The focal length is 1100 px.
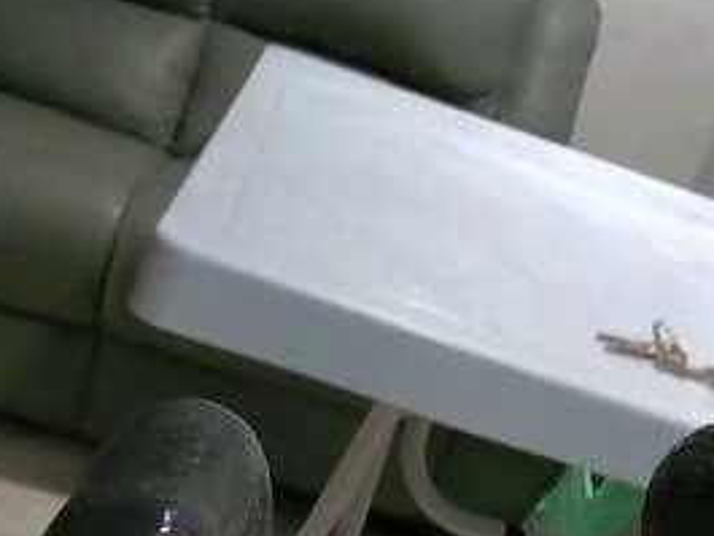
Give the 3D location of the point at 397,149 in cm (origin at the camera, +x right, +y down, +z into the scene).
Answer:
(3.4, -9.3, 90.0)

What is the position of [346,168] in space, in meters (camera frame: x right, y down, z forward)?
(-0.006, -0.068, 0.784)

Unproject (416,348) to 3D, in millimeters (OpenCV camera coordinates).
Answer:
(28, 39, 513)

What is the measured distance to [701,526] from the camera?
93 millimetres

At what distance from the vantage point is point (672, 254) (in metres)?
0.891

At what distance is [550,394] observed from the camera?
517mm

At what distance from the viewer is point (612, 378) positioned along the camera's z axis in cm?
54.8

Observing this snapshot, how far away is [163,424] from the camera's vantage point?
0.097 meters

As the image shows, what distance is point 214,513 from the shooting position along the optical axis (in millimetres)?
82

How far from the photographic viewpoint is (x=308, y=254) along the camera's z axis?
22.24 inches

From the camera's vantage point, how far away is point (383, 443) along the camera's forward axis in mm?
988

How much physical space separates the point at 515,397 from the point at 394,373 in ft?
0.193

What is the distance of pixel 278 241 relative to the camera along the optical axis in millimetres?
568
